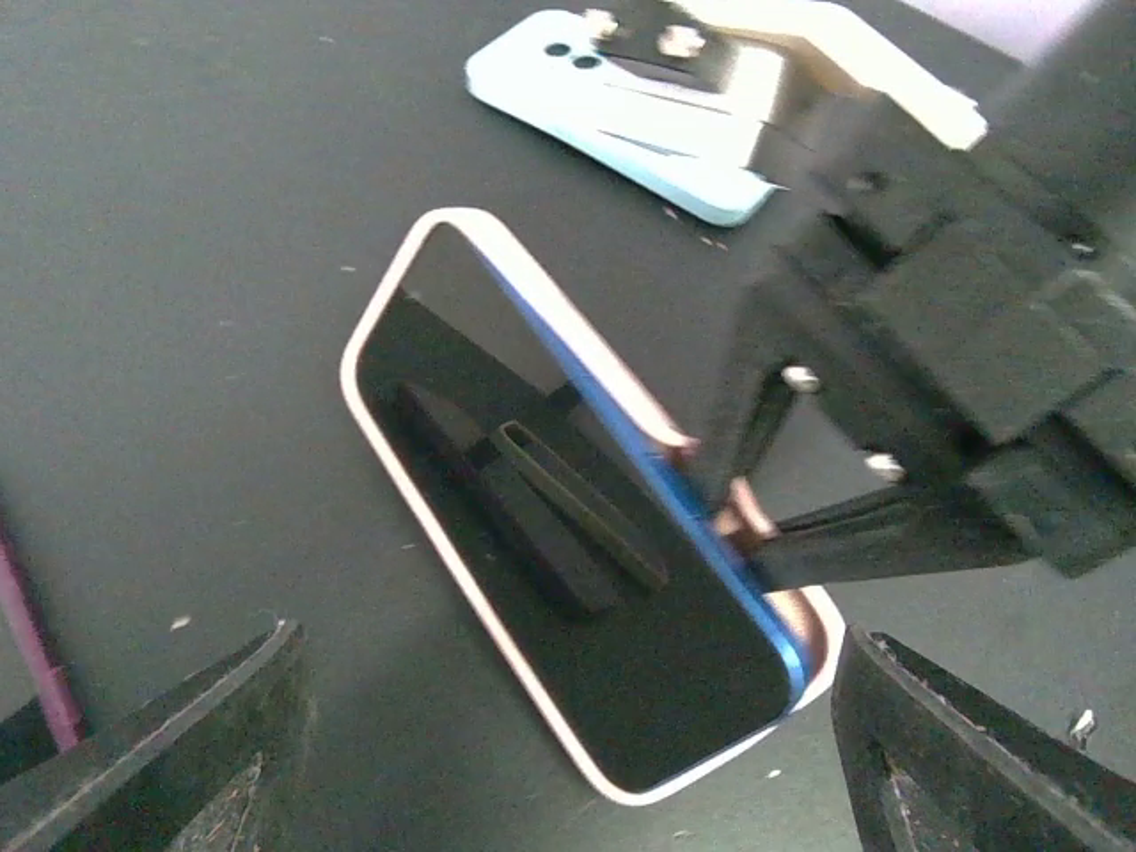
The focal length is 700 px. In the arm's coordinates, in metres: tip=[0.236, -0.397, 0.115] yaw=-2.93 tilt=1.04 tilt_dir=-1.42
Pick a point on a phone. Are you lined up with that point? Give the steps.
Phone: pixel (671, 666)
Going straight down, the gripper lands at: (534, 776)
Gap right in the image ≈ 0.027 m
Gap up in the image ≈ 0.017 m
Image right, in the arm's axes = (cos(yaw), sin(yaw)) = (cos(-2.93), sin(-2.93)) = (-0.978, -0.210)
Image up, in the arm's axes = (-sin(yaw), cos(yaw)) = (0.210, -0.978)
Move = gap right × image right + gap up × image up = 0.027 × (-0.978, -0.210) + 0.017 × (0.210, -0.978) = (-0.023, -0.022) m
Target = tip + move = (0.236, -0.397) + (-0.023, -0.022) = (0.213, -0.419) m
Distance to move = √((-0.023)² + (-0.022)²) = 0.032 m
Lined up (within 0.02 m)? 0.032 ≥ 0.02, so no
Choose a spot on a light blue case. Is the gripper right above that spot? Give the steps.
Light blue case: pixel (542, 87)
Going straight down, the gripper lands at: (534, 776)
Gap right in the image ≈ -0.008 m
Gap up in the image ≈ 0.292 m
Image right, in the arm's axes = (cos(yaw), sin(yaw)) = (cos(-2.93), sin(-2.93)) = (-0.978, -0.210)
Image up, in the arm's axes = (-sin(yaw), cos(yaw)) = (0.210, -0.978)
Move = gap right × image right + gap up × image up = -0.008 × (-0.978, -0.210) + 0.292 × (0.210, -0.978) = (0.069, -0.284) m
Target = tip + move = (0.236, -0.397) + (0.069, -0.284) = (0.305, -0.681) m
Distance to move = √(0.069² + (-0.284)²) = 0.292 m
Lined up (within 0.02 m)? 0.292 ≥ 0.02, so no
